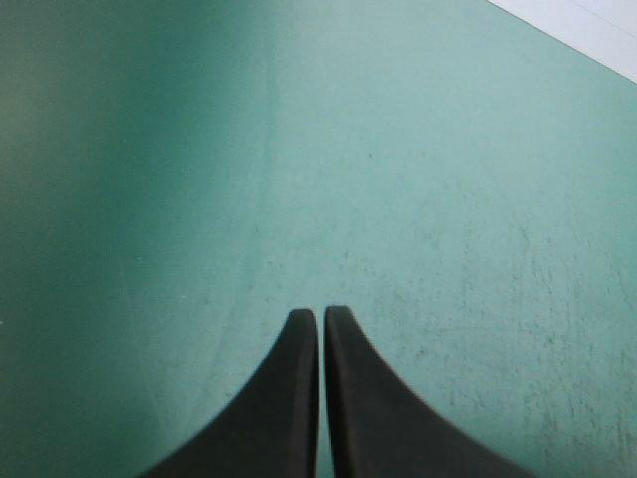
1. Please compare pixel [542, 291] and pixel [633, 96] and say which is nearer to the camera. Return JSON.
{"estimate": "pixel [542, 291]"}
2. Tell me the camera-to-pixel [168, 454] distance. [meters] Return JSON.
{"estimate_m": 0.237}
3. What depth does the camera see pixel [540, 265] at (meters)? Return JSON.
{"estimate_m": 0.398}
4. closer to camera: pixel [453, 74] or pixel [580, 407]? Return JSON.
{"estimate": "pixel [580, 407]"}
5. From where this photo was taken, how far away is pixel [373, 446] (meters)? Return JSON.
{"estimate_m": 0.064}
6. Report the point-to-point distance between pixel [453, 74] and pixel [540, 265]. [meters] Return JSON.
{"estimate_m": 0.186}
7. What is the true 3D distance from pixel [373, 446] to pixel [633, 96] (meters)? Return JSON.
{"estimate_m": 0.648}
